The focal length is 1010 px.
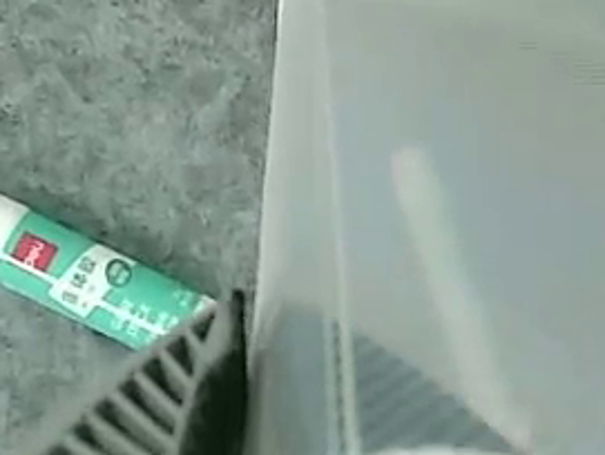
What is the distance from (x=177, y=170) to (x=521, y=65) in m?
0.091

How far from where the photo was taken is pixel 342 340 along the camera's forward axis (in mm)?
127

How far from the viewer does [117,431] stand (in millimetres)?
107

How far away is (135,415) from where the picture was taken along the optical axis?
0.108 meters

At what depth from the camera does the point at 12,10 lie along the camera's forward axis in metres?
0.254

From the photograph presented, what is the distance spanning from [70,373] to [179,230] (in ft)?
0.150

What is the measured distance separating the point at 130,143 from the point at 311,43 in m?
0.055

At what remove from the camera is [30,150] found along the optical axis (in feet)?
0.843

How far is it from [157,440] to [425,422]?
29 mm

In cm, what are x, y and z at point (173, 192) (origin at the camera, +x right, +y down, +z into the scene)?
(-3.3, -0.9, 25.9)

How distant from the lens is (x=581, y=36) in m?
0.252

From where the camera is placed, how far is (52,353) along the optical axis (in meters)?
0.261

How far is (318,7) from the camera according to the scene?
0.796ft

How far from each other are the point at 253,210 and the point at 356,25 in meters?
0.055

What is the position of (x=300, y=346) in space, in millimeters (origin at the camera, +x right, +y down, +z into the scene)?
(0, 15, 130)

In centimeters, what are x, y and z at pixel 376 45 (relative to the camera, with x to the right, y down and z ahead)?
(1.7, -4.3, 23.8)

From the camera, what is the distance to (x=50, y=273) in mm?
242
